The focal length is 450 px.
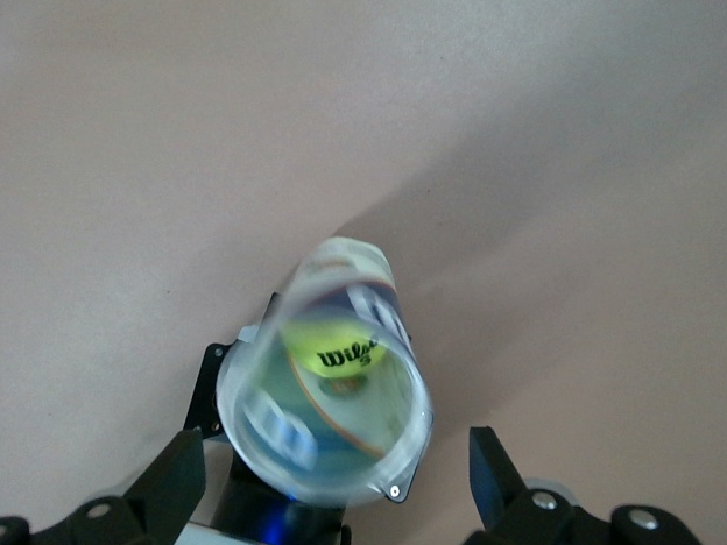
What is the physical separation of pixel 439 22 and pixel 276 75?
124 millimetres

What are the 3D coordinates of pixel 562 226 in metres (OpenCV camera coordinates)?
(0.159, -0.037, 0.357)

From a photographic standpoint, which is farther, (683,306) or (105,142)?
(683,306)

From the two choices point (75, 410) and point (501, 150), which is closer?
point (501, 150)

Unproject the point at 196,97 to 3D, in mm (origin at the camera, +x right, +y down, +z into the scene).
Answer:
(-123, -129, 330)

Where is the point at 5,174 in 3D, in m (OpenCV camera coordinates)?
(-0.271, -0.074, 0.340)

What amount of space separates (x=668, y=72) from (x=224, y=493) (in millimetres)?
418

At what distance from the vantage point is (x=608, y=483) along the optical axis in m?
0.416

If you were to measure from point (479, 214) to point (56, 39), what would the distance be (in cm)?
33.4

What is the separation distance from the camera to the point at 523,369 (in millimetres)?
387

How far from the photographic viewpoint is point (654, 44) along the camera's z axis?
1.071ft

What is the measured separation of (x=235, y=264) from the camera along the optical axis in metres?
0.360

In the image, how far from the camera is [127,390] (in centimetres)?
38.3

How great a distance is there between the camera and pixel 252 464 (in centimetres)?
20.4

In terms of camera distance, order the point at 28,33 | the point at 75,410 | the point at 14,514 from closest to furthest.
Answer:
the point at 28,33, the point at 75,410, the point at 14,514

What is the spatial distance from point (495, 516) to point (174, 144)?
0.325 meters

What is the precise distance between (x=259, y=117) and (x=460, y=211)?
16.9 cm

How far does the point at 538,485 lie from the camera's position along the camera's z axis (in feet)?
1.347

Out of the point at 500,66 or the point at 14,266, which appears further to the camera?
the point at 14,266

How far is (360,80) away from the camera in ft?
1.082

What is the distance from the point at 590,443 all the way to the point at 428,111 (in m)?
0.325

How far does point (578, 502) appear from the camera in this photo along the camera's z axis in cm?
41.8

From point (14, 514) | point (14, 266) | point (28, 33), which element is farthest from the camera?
point (14, 514)
